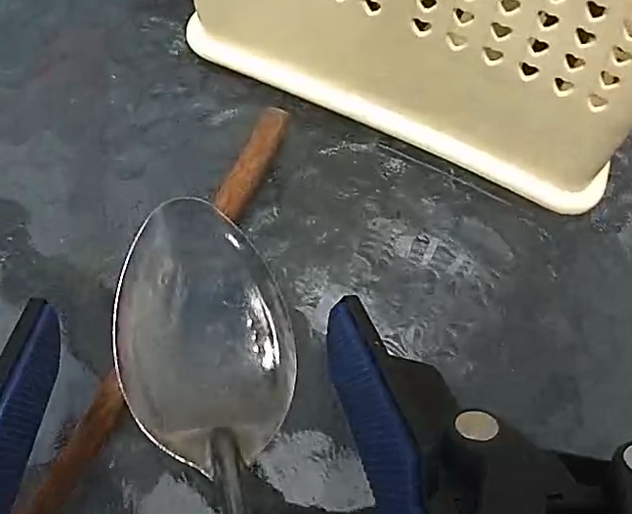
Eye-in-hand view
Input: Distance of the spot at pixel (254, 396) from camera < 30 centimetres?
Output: yep
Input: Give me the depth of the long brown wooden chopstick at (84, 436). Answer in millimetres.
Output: Depth: 116 millimetres.
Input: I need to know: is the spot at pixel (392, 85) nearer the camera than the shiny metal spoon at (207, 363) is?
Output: nope
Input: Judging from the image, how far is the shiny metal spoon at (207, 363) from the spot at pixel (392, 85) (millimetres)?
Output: Somewhere around 84 millimetres.
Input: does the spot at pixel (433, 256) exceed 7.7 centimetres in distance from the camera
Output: yep
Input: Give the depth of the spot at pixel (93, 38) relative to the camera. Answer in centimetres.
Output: I'd say 17.7 centimetres.
